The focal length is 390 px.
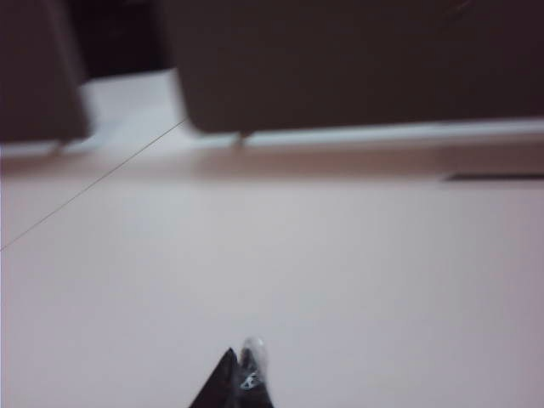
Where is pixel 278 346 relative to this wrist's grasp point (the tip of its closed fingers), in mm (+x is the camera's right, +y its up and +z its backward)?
(10, -69, -192)

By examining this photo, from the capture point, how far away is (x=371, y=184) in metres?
0.471

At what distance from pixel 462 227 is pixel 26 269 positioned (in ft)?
1.521

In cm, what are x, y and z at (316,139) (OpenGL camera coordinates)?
(6.4, 10.2, -62.4)

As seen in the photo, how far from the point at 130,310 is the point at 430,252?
0.274 metres

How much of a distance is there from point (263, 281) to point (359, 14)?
0.362 m

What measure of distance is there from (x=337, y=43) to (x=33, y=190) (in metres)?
0.528

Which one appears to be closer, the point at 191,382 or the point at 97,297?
the point at 191,382

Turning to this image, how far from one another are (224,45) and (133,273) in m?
0.353

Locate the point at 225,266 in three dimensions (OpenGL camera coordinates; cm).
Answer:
(-5.0, -6.3, -38.0)

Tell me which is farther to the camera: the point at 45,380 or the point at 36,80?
the point at 36,80

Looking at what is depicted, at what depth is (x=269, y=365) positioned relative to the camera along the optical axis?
10.81 inches

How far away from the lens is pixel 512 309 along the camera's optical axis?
28.1 centimetres

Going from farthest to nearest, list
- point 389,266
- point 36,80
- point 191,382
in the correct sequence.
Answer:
point 36,80 > point 389,266 > point 191,382

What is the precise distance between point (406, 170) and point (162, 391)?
0.365 metres

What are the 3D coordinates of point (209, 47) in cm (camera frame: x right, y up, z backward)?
(-10.0, 23.0, -57.4)

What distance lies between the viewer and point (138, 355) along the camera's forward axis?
0.302 metres

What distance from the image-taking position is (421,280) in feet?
1.049

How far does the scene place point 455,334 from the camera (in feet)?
0.890

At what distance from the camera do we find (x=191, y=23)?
0.563m

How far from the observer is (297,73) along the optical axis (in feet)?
1.821

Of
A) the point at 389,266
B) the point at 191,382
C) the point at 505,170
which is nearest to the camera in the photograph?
the point at 191,382

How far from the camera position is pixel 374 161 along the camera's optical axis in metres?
0.523

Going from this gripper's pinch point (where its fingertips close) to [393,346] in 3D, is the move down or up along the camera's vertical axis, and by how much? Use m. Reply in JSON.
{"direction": "down", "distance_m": 0.063}

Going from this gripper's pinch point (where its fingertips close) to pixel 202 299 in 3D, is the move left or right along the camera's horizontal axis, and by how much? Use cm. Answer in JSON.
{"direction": "left", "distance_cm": 5.7}

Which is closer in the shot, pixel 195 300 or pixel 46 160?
pixel 195 300

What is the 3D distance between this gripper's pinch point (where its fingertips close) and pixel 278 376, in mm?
189
